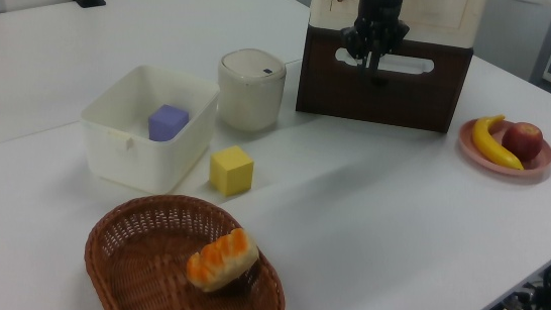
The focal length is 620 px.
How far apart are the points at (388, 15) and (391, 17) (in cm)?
0.8
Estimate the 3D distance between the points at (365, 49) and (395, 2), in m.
0.113
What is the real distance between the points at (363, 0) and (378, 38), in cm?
9.0
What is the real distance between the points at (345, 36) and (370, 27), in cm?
4.9
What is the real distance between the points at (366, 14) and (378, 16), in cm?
2.2
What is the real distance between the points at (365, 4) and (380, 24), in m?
0.059
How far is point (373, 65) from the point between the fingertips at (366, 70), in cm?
1.6
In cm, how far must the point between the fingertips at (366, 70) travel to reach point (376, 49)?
4.5
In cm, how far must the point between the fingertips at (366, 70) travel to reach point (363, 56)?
5.1
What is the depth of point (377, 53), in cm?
116.1
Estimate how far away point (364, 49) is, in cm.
113.3
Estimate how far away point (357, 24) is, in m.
1.105
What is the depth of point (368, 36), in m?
1.111
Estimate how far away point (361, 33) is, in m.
1.110
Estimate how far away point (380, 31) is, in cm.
111.9
